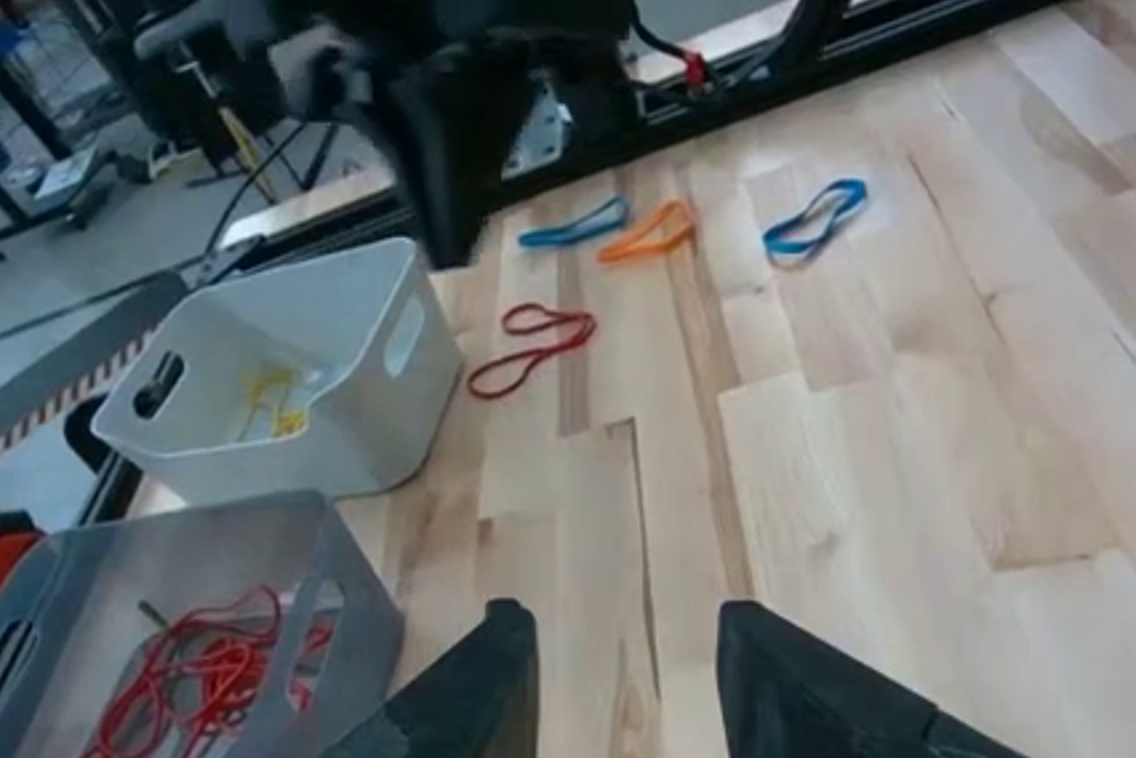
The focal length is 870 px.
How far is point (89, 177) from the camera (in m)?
4.307
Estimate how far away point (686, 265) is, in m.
0.529
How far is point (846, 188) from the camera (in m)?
0.516
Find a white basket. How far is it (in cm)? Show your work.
Position in the image: (321, 332)
Endpoints: (101, 434), (458, 347)
Apparent size = √((458 - 101)² + (434 - 347)²) = 367 px
Physical size ≈ 22.1 cm
Distance = focal length × physical size / apparent size = 870 × 22.1 / 367 = 52.4 cm
